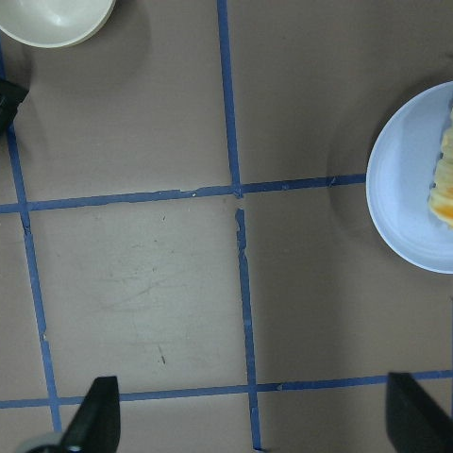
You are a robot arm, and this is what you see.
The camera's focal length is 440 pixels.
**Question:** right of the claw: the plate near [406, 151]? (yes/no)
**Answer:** Yes

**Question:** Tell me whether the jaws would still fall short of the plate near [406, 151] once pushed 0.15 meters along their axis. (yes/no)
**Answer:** Yes

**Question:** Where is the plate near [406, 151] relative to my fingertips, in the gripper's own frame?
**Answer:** Right by 0.189 meters, then up by 0.104 meters, then forward by 0.322 meters

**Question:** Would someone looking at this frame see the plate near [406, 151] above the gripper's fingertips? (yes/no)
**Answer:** Yes

